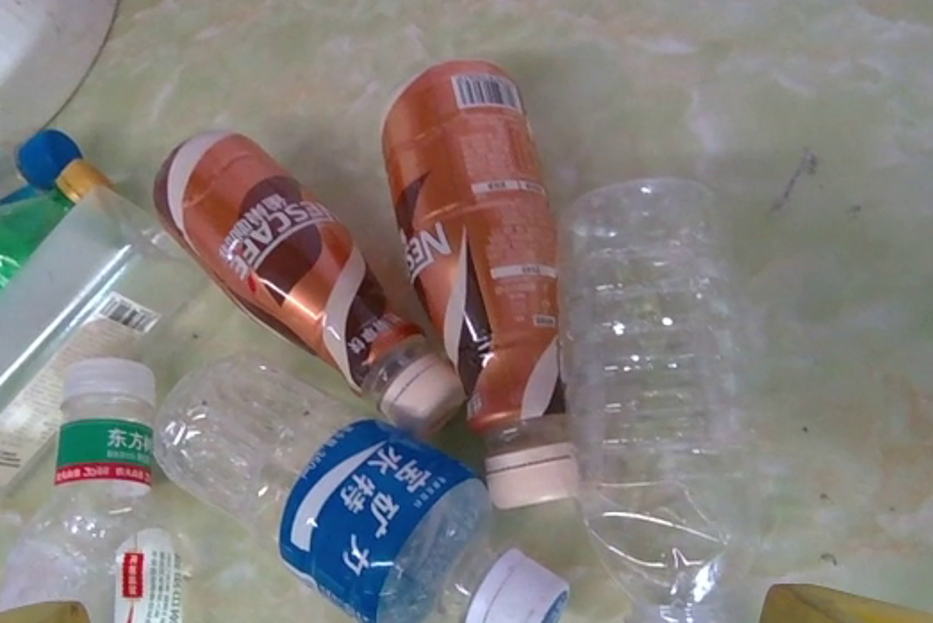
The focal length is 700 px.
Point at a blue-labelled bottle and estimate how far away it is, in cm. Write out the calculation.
Position in the image: (377, 516)
Opposite edges: (308, 584), (417, 439)
Size in the image = √((417 − 308)² + (584 − 439)²) = 181 px
True size ≈ 5.9 cm
Distance from the camera = focal length × true size ÷ size in the image = 700 × 5.9 ÷ 181 = 22.8 cm
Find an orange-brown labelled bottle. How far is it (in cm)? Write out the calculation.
Position in the image: (266, 240)
Opposite edges: (268, 327), (353, 242)
Size in the image = √((353 − 268)² + (327 − 242)²) = 120 px
True size ≈ 4.9 cm
Distance from the camera = focal length × true size ÷ size in the image = 700 × 4.9 ÷ 120 = 28.6 cm
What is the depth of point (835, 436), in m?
0.23
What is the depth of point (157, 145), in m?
0.41
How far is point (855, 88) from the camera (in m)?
0.26
